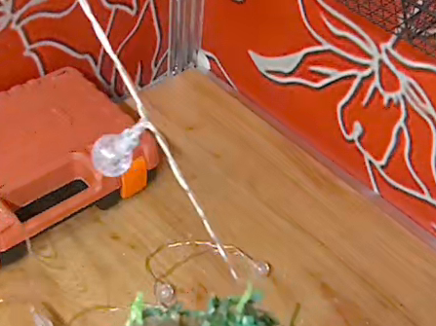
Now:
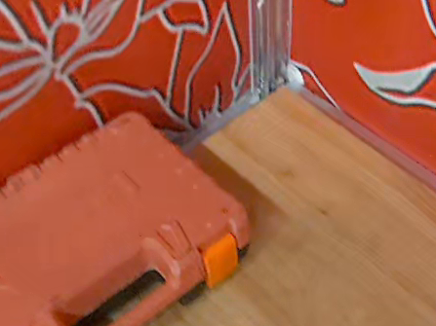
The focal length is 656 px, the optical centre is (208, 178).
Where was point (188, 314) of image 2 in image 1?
[105, 217]
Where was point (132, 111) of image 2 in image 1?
[69, 66]
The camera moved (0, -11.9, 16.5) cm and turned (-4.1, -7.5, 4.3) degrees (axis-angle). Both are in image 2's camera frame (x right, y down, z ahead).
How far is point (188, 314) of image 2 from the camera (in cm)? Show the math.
Match in image 1: (105, 217)
Lens distortion: small, but non-square pixels can throw off triangulation
Depth ≈ 58.0 cm
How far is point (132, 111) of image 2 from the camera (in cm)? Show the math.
Match in image 1: (69, 66)
Lens distortion: small, but non-square pixels can throw off triangulation
Depth ≈ 70.0 cm
